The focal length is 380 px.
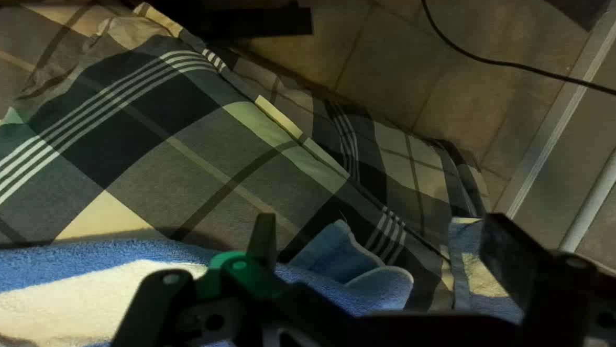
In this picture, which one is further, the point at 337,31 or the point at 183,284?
the point at 337,31

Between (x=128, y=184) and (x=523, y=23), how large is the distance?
1687 millimetres

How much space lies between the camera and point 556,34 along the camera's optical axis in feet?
5.199

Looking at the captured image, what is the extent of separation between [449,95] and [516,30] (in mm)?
363

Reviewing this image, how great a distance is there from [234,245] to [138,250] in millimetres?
85

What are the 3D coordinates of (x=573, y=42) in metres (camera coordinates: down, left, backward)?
(-0.544, -1.100, -1.601)

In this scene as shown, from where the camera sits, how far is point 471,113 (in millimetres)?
1622

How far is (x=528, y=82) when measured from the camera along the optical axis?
1631 mm

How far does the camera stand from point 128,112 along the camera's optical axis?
44.1 cm

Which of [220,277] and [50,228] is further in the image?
[50,228]

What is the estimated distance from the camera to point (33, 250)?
34.5 cm

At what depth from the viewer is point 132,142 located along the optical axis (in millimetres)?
417

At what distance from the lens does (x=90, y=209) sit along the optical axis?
0.378 metres

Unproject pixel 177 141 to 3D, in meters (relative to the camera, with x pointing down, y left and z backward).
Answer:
(-0.035, 0.143, -0.422)

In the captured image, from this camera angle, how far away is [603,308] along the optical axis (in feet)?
0.368

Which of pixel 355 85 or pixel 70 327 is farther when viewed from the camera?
pixel 355 85

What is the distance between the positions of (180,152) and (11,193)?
0.169 meters

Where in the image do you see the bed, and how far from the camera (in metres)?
(206, 172), 0.405 metres
